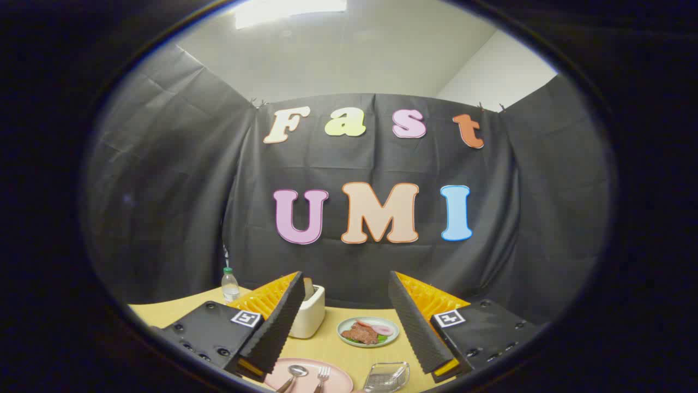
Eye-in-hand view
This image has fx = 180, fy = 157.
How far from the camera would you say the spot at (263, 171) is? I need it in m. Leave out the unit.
0.917

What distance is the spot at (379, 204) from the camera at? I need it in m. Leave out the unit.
0.808

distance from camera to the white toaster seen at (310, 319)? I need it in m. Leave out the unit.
0.392

